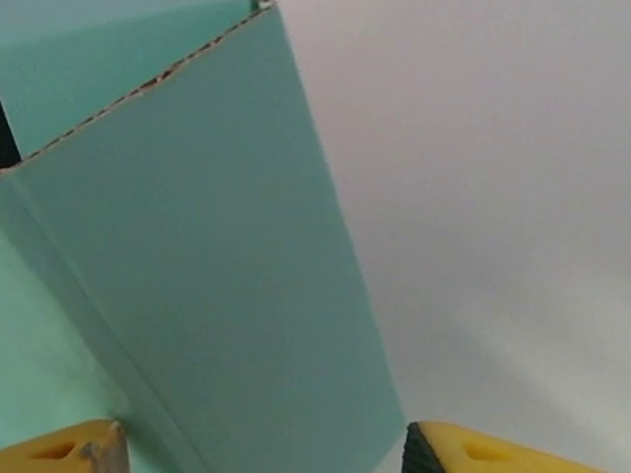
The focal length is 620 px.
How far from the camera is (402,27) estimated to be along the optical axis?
29.9 centimetres

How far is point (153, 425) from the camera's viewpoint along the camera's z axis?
8.9 cm

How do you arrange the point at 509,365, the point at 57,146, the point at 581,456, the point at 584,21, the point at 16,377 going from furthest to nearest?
1. the point at 584,21
2. the point at 509,365
3. the point at 581,456
4. the point at 16,377
5. the point at 57,146

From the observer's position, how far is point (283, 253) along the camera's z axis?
0.319 feet

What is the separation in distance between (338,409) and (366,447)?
0.043 ft

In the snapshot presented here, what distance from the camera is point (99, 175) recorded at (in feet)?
0.242

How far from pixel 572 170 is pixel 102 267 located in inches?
7.73

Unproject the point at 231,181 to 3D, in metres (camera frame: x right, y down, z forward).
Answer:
(-0.012, -0.008, 0.087)

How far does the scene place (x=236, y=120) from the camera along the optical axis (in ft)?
0.281

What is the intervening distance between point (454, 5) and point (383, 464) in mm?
203

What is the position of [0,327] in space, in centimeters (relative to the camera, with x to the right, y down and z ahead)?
(-4.6, 1.3, 8.6)

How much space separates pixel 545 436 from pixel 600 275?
0.056 metres

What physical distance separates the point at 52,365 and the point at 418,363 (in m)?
0.171

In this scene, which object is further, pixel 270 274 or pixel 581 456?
pixel 581 456

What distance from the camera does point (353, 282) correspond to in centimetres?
11.0

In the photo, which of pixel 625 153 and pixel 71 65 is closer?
pixel 71 65

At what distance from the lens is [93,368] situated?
0.084 m

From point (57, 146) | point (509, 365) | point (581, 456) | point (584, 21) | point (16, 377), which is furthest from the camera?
point (584, 21)

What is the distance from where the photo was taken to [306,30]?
33.9cm

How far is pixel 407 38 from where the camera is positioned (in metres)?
0.296

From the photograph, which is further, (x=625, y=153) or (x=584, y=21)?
(x=584, y=21)

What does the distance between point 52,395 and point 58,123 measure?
0.048 meters

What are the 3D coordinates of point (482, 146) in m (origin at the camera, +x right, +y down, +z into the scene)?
(0.067, -0.036, 0.253)
